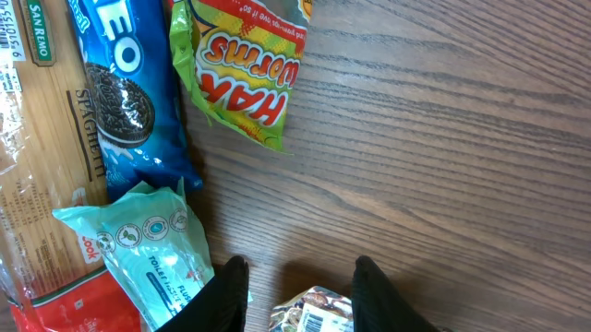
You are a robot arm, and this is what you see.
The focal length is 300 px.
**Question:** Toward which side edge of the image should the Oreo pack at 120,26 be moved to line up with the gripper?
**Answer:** Right

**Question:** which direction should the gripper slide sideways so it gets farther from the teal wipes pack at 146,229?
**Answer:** Right

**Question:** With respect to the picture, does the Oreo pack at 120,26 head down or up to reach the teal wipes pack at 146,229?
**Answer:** Down

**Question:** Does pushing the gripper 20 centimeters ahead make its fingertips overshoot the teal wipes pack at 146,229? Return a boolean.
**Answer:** True

